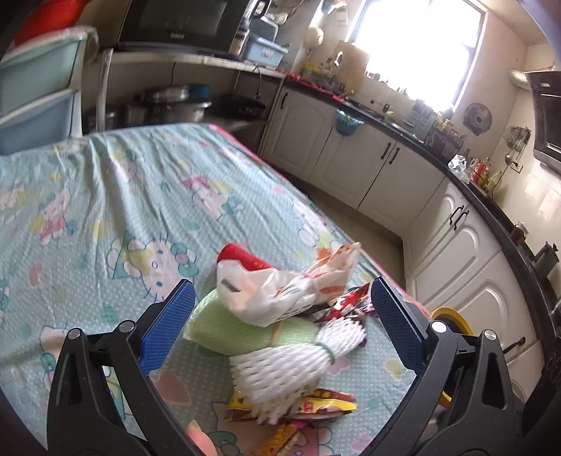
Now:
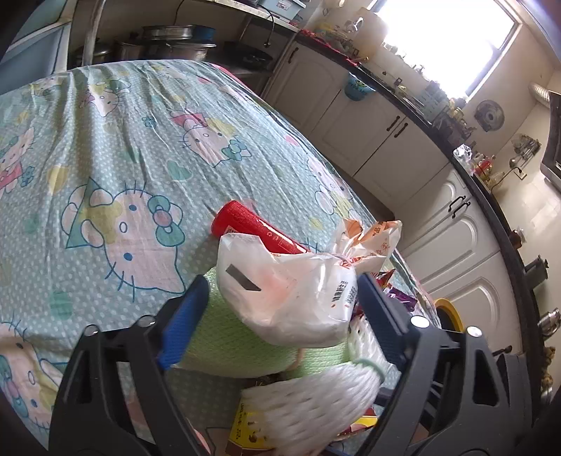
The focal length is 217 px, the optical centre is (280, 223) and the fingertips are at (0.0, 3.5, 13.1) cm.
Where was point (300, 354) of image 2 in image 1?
[273, 336]
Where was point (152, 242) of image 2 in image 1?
[176, 274]
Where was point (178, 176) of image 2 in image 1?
[191, 229]
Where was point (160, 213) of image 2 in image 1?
[180, 255]
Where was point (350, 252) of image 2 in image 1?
[315, 271]
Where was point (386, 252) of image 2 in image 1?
[345, 267]
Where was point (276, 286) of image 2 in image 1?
[249, 288]
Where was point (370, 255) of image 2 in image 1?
[330, 271]
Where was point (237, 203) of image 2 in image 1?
[233, 244]
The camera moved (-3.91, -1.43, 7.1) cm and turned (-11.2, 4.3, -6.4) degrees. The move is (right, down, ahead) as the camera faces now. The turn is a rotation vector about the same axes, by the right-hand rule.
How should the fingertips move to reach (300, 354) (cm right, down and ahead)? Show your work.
Match in image 1: (273, 336)
Lens distortion: significant, but it mostly cancels in the depth
Without the rotation = (273, 336) rotated by (11.2, -4.3, 6.4) degrees = (248, 285)
Disparity in y = 285 − 354 = -69 px
Pixels from centre = 285 − 223 = 62 px
Depth = (focal length × move down − pixels from centre × move ahead) ÷ disparity = (217 × (-1.43) − 62 × 7.1) ÷ (-69) = (-310.31 − 440.2) ÷ (-69) = -750.51 ÷ (-69) = 10.9 cm
Right of the camera ≈ 1.2 cm
Down from the camera ≈ 7.6 cm
From the fingertips = (right, down, depth) − fingertips = (1.2, 7.6, 10.9) − (0.0, 3.5, 13.1) = (1.2, 4.1, -2.2) cm
Between the fingers? no
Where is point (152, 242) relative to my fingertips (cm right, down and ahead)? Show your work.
Match in image 1: (176, 274)
Lens distortion: too large to triangulate
Estimated depth ≈ 14.8 cm
Right of the camera ≈ -10.0 cm
Down from the camera ≈ 1.5 cm
From the fingertips = (right, down, depth) − fingertips = (-10.0, 1.5, 14.8) − (0.0, 3.5, 13.1) = (-10.0, -2.0, 1.7) cm
Between the fingers? no
